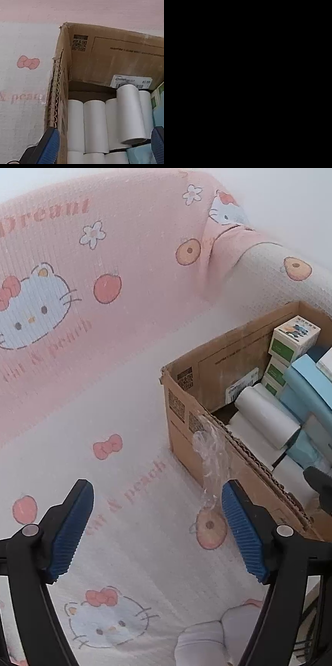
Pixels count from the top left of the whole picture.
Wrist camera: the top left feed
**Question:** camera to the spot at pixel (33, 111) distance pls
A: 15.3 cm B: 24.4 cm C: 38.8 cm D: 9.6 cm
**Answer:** C

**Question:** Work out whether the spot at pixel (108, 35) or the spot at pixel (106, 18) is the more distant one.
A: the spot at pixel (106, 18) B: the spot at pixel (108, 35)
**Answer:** A

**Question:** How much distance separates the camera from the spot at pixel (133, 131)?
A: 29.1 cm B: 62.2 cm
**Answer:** A

